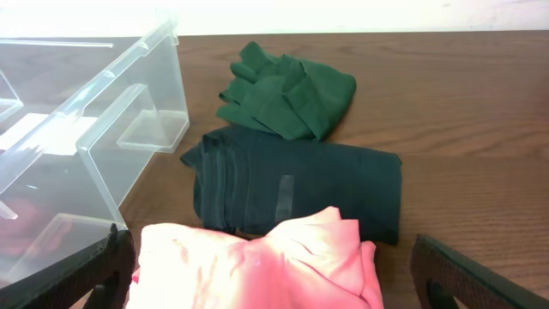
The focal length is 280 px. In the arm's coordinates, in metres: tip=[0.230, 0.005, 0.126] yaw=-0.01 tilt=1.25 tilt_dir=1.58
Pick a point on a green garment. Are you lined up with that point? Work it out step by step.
Green garment: at (286, 97)
Where the gripper would land if it went straight down: below the image
Offset right in the image ~ 0.010 m
Offset up in the image ~ 0.211 m
Image right, in the arm's axes = (cos(yaw), sin(yaw)) = (cos(-0.01), sin(-0.01)) = (1.000, -0.010)
Image up, in the arm's axes = (-sin(yaw), cos(yaw)) = (0.010, 1.000)
Move = offset right * image right + offset up * image up = 0.010 * (1.000, -0.010) + 0.211 * (0.010, 1.000) = (0.012, 0.211) m
New position = tip + move = (0.230, 0.005) + (0.012, 0.211) = (0.242, 0.216) m
Distance to move = sqrt(0.012**2 + 0.211**2) = 0.211 m
Lined up (within 0.02 m)? 0.211 >= 0.02, so no
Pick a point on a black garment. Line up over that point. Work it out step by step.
Black garment: at (271, 179)
Where the gripper would land if it went straight down: below the image
Offset right in the image ~ -0.008 m
Offset up in the image ~ 0.121 m
Image right, in the arm's axes = (cos(yaw), sin(yaw)) = (cos(-0.01), sin(-0.01)) = (1.000, -0.010)
Image up, in the arm's axes = (-sin(yaw), cos(yaw)) = (0.010, 1.000)
Move = offset right * image right + offset up * image up = -0.008 * (1.000, -0.010) + 0.121 * (0.010, 1.000) = (-0.007, 0.121) m
New position = tip + move = (0.230, 0.005) + (-0.007, 0.121) = (0.223, 0.126) m
Distance to move = sqrt((-0.007)**2 + 0.121**2) = 0.121 m
Lined up before the move (within 0.02 m)? 0.121 >= 0.02, so no
